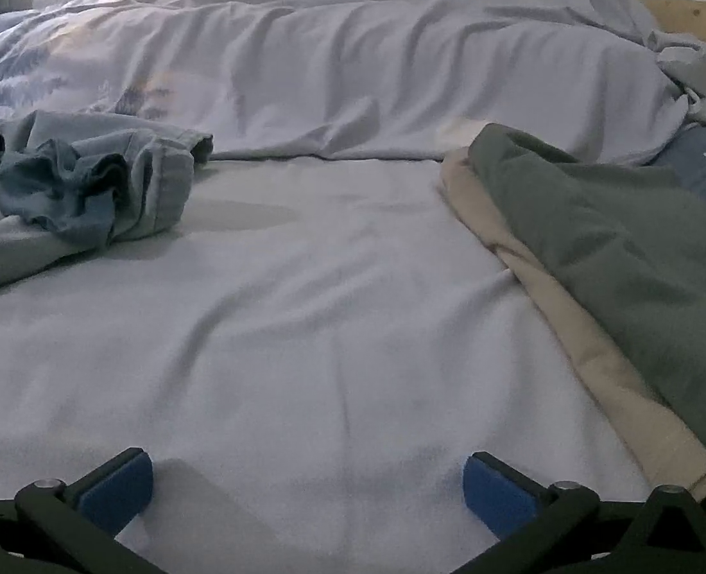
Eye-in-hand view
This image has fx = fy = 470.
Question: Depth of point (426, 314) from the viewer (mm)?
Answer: 232

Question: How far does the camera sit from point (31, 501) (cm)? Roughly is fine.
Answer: 7

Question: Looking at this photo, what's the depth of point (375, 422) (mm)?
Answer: 168

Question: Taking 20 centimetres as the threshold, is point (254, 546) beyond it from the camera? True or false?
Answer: false

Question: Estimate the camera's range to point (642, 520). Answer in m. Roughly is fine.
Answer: 0.07

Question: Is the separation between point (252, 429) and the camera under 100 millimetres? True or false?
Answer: false

